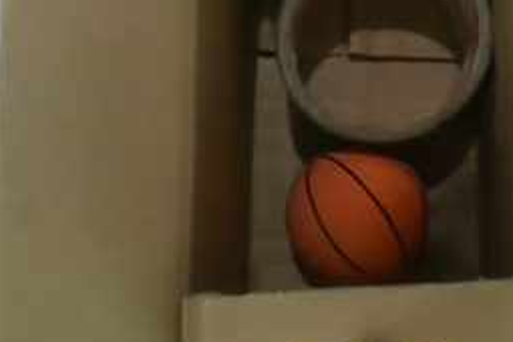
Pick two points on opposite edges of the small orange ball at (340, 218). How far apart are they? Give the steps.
Physical size: about 5.7 cm
Endpoints: (286, 218), (427, 218)
Size in the image = 427 - 286 = 141 px
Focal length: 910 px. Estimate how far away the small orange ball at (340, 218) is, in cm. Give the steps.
Distance = focal length * physical size / size in the image = 910 * 5.7 / 141 = 36.8 cm
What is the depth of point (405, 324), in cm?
24.1
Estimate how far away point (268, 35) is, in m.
0.420
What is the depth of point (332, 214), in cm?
35.9
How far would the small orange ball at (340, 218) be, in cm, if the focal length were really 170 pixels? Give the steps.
Distance = focal length * physical size / size in the image = 170 * 5.7 / 141 = 6.9 cm
